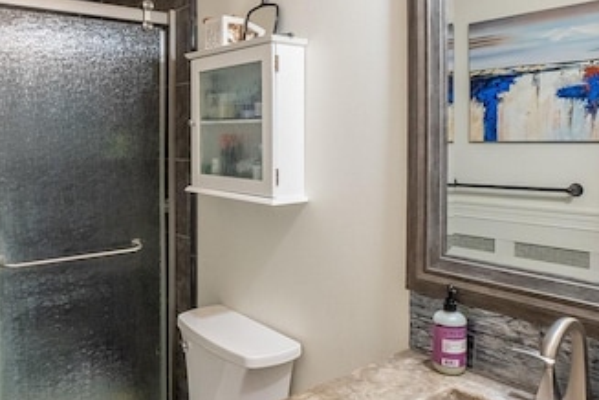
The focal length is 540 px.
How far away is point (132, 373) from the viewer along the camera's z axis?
2.01m

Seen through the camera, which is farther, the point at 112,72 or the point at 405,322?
the point at 112,72

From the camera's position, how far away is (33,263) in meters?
1.70

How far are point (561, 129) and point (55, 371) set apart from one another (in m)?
1.67

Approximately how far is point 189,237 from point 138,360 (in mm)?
502

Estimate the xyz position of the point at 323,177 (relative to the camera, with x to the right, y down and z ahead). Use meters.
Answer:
(0.06, -0.06, 1.42)

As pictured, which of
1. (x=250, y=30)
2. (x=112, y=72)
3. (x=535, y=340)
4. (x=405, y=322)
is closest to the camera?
(x=535, y=340)

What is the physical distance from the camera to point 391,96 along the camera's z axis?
124cm

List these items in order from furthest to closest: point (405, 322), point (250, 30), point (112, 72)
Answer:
point (112, 72) → point (250, 30) → point (405, 322)

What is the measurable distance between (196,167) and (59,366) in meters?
0.83

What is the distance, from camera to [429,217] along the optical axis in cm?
118

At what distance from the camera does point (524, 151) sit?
110 cm

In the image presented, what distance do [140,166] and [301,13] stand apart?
857 mm

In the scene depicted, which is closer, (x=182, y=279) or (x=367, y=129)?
(x=367, y=129)

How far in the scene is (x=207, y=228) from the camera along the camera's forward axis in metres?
1.88

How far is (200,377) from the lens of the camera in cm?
162

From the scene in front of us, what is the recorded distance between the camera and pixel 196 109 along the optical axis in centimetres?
166

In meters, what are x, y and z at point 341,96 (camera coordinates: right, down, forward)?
(0.10, -0.26, 1.35)

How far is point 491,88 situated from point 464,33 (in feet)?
0.42

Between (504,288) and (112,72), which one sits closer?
(504,288)

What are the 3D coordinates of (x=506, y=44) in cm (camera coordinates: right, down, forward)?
(40, -31, 109)

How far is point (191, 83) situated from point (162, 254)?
0.67 metres

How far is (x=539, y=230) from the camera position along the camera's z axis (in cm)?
108
